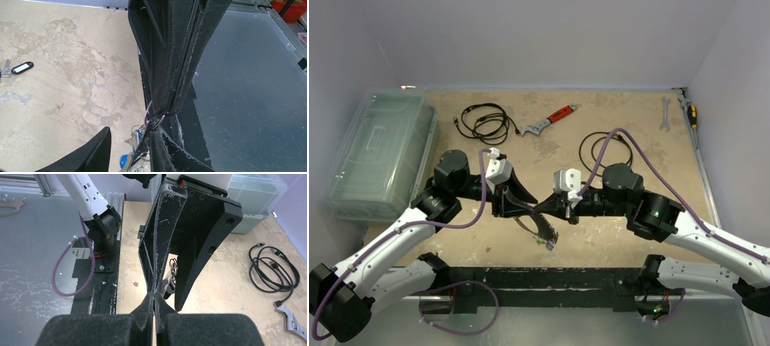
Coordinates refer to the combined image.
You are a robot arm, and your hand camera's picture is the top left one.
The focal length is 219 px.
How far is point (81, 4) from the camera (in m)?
0.71
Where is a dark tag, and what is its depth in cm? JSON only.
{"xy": [17, 68], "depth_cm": 47.2}
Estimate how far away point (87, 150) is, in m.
0.10
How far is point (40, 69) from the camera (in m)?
0.49
